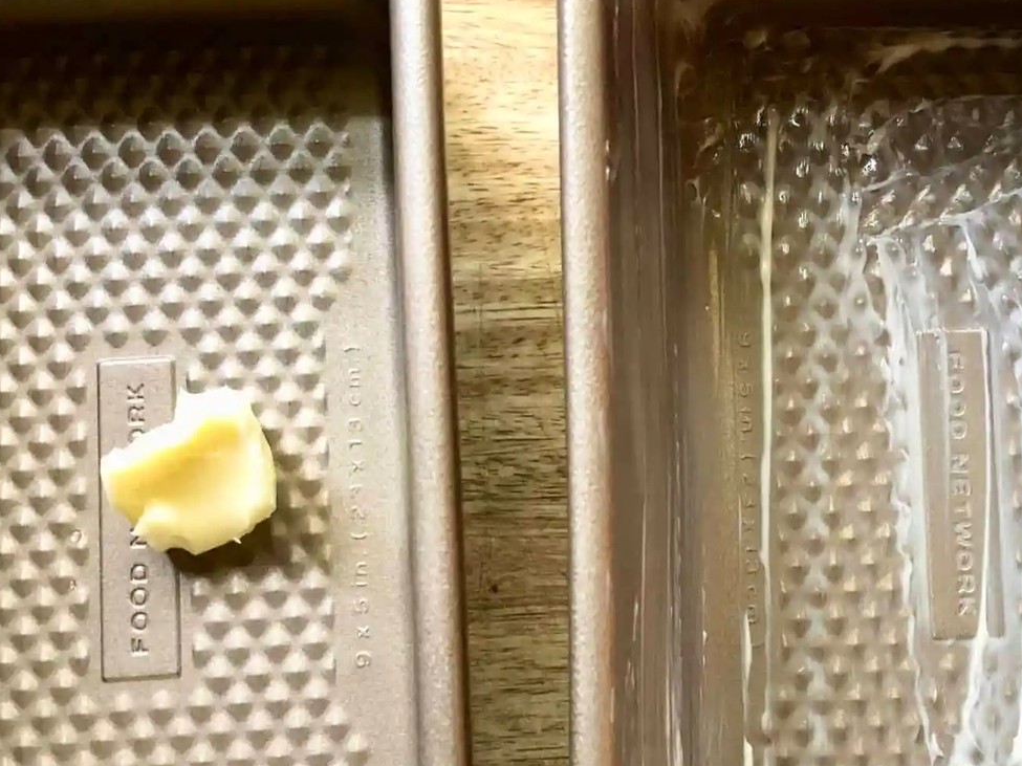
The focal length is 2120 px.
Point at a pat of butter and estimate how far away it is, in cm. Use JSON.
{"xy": [194, 475], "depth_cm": 42.3}
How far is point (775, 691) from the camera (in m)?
0.436
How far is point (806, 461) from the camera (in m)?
0.441
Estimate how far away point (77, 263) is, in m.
0.435
